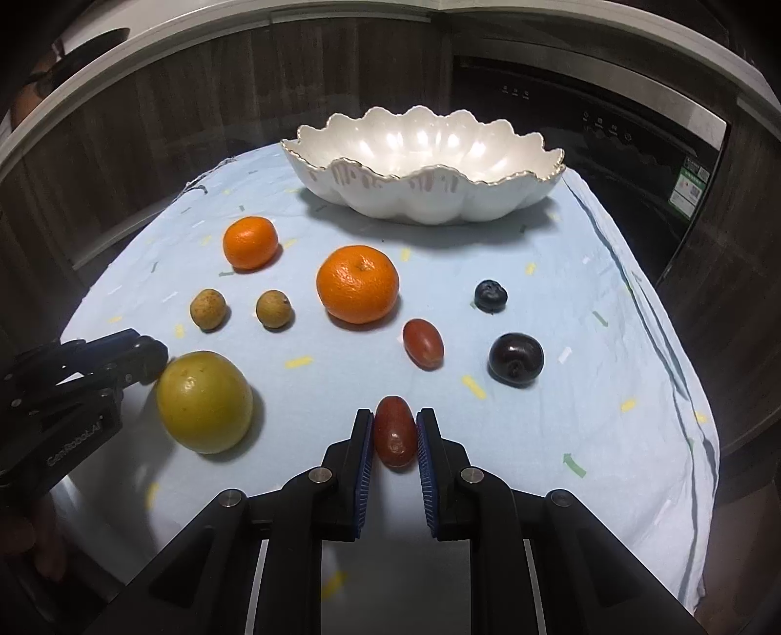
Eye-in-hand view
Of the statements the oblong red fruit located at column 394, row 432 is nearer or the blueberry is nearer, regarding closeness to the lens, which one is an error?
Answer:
the blueberry is nearer
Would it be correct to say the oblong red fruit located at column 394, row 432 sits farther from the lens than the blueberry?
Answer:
no
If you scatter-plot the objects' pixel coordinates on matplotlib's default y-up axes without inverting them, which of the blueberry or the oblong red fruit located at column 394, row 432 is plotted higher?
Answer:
the oblong red fruit
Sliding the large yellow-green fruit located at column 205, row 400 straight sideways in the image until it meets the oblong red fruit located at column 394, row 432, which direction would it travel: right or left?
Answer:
right
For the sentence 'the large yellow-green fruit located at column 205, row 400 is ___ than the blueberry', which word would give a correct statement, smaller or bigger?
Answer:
bigger
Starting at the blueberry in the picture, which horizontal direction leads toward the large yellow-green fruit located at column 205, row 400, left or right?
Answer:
left
